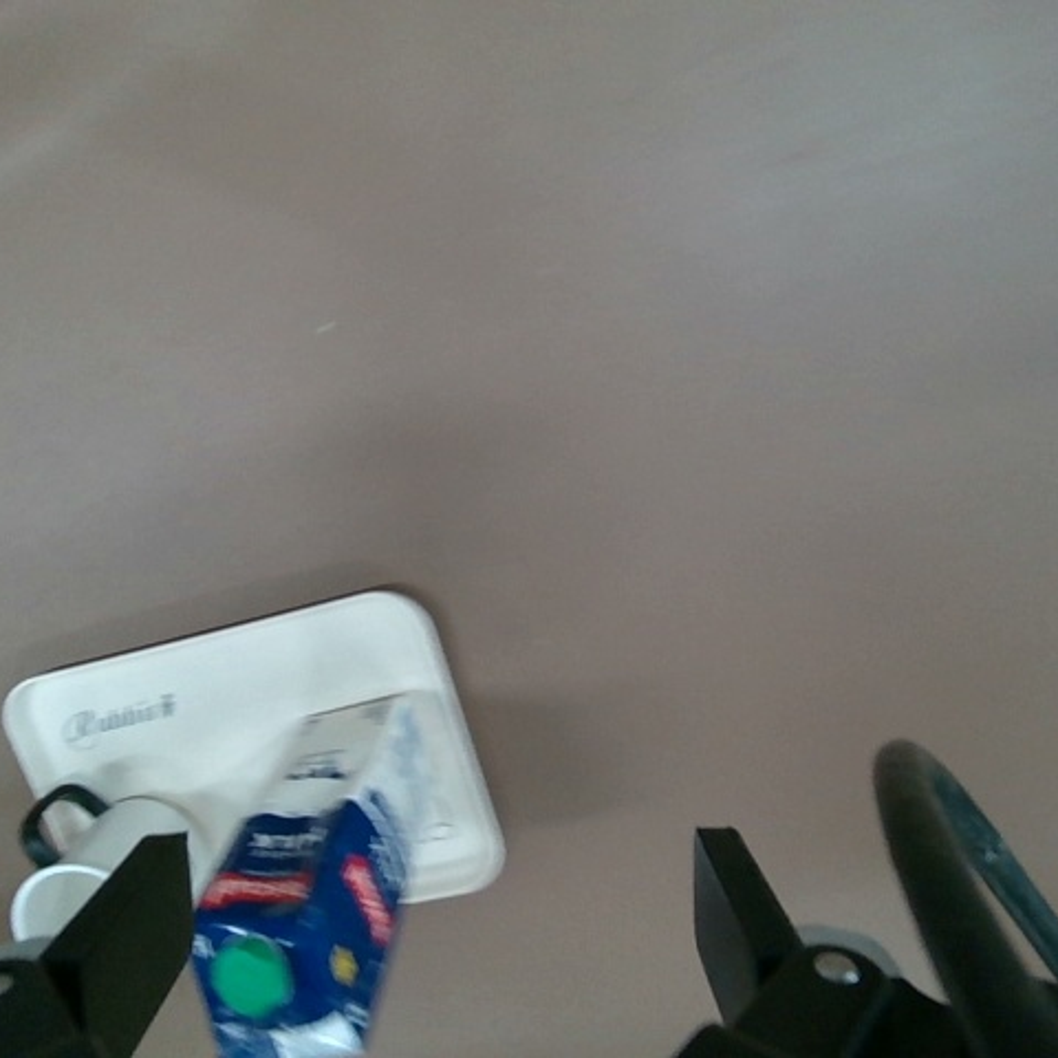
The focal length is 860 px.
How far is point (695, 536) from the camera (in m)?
0.515
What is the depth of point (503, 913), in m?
0.596
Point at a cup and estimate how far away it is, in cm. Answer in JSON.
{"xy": [69, 871], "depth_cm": 51.6}
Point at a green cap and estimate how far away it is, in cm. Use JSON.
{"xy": [252, 975], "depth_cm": 36.2}
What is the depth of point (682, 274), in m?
0.477
